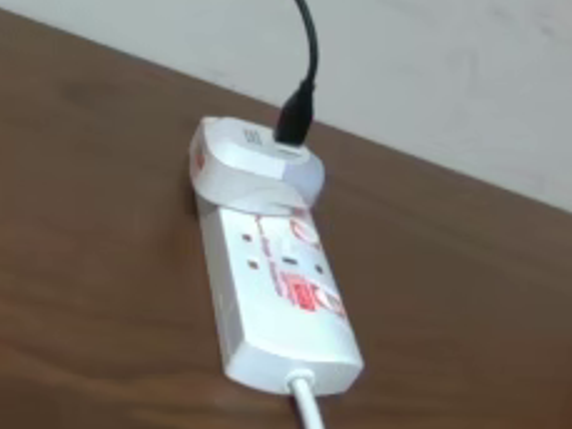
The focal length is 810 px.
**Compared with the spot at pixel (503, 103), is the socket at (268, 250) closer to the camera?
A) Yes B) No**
A

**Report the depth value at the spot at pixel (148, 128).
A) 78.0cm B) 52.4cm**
B

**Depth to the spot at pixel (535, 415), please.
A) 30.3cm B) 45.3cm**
B

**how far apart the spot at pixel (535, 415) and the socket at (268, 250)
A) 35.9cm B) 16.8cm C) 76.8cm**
B

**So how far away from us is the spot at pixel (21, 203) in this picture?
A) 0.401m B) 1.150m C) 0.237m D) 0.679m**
A

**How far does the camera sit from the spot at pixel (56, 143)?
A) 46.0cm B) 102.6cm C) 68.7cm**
A

